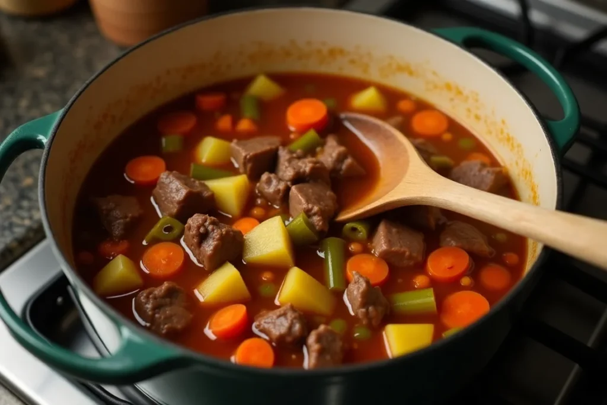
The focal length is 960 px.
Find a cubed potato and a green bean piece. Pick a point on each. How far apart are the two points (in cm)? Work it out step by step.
Cubed potato: pixel (306, 293), depth ≈ 51.0 cm
Green bean piece: pixel (334, 262), depth ≈ 52.7 cm
Difference in the image plane ≈ 2.2 cm
Depth difference = 52.7 - 51.0 = 1.7 cm
Total distance = sqrt(difference in the image plane^2 + depth difference^2) = sqrt(2.2^2 + 1.7^2) = 2.8 cm
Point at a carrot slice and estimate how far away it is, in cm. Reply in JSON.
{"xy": [463, 308], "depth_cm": 51.4}
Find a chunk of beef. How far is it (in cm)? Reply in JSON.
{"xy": [182, 196], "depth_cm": 53.8}
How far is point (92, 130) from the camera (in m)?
0.574
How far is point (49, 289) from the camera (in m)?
0.522
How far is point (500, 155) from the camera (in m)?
0.602
